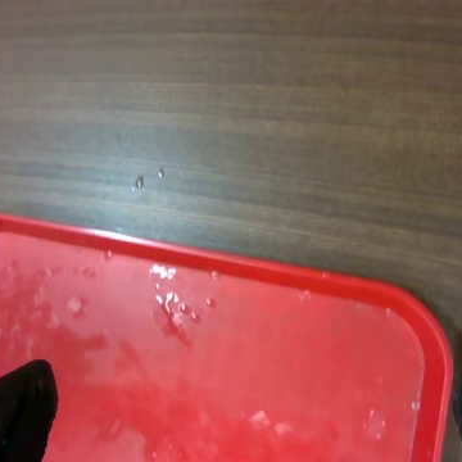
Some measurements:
### how far ahead along the gripper direction is the small tray @ (229, 358)
[inches] Round it. Digits only.
6

### Tell me whether the small tray @ (229, 358) is left or right of the end effector.
left

